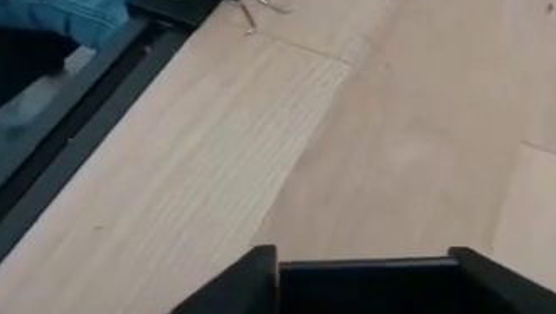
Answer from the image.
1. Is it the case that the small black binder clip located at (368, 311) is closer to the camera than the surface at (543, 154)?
Yes
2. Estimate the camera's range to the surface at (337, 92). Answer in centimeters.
The camera is 13.3cm from the surface at (337, 92).
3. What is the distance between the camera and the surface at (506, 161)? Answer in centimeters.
The depth is 12.3cm.
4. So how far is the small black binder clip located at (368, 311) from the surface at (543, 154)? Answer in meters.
I'd say 0.061m.
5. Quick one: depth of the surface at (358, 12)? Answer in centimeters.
I'd say 14.8cm.
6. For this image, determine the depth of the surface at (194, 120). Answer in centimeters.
Maybe 12.9cm.
